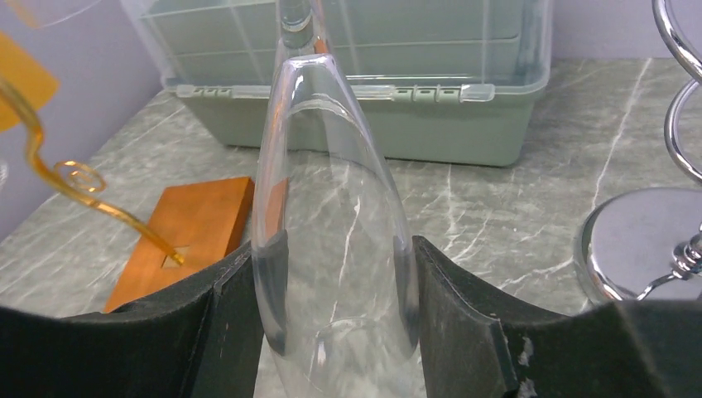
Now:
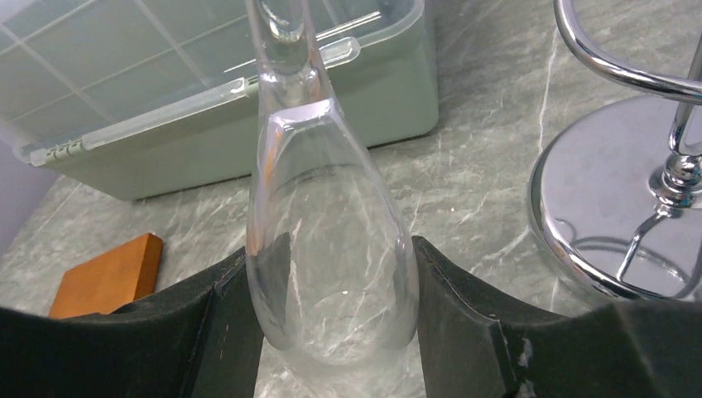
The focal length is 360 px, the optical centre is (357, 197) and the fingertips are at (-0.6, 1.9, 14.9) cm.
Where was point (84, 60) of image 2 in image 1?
[272, 32]
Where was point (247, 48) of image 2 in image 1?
[405, 65]
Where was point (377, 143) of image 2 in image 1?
[462, 162]
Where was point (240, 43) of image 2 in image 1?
[399, 59]
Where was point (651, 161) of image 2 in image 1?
[679, 237]
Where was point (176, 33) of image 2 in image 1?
[357, 37]
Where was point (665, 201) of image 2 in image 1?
[682, 265]
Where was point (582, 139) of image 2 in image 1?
[631, 206]
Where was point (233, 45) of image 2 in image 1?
[393, 59]
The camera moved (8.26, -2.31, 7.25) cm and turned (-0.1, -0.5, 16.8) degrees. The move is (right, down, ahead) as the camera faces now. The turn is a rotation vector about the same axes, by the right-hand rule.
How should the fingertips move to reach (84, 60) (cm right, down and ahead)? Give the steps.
Same point in image 1: (272, 32)
Lens distortion: small
Corrected for the turn = (272, 32) rotated by (0.1, 0.5, -16.8) degrees = (231, 63)
Parallax in x = 231 - 84 = 147 px
Pixels from centre = 231 - 357 = -126 px
Depth = (focal length * move right - pixels from centre * move ahead) / parallax = (360 * 8.26 - (-126) * 7.25) / 147 = (2973.6 - (-913.5)) / 147 = 3887.1 / 147 = 26.4 cm
Right of the camera: about -20.3 cm
Down from the camera: about -10.2 cm
From the fingertips = (right, down, depth) - fingertips = (-20.3, -10.2, 26.4) - (-0.6, 1.9, 14.9) = (-19.7, -12.1, 11.5) cm
Would the fingertips close on that exact spot? no
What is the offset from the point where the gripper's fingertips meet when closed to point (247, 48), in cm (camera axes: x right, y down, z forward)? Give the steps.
Same point in image 1: (405, 65)
Lens distortion: small
Corrected for the turn = (405, 65) rotated by (0.1, 0.5, -16.8) degrees = (368, 55)
Parallax in x = 368 - 247 = 121 px
Pixels from centre = 368 - 357 = 11 px
Depth = (focal length * move right - pixels from centre * move ahead) / parallax = (360 * 8.26 - 11 * 7.25) / 121 = (2973.6 - 79.75) / 121 = 2893.85 / 121 = 23.9 cm
Right of the camera = (x - centre x) * depth / focal length = (247 - 357) * 23.9 / 360 = -7.3 cm
Down from the camera = (y - centre y) * depth / focal length = (48 - 197) * 23.9 / 360 = -9.9 cm
From the fingertips = (right, down, depth) - fingertips = (-7.3, -9.9, 23.9) - (-0.6, 1.9, 14.9) = (-6.7, -11.8, 9.0) cm
Would the fingertips close on that exact spot? no
